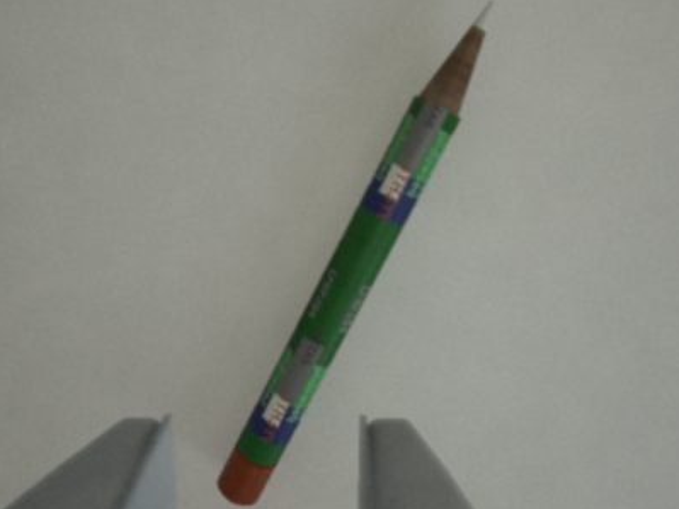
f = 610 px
side offset from the fingertips to point x=656, y=7	right: 8 cm
lateral correction for the marker	right
fingertips to the marker along approach axis	6 cm
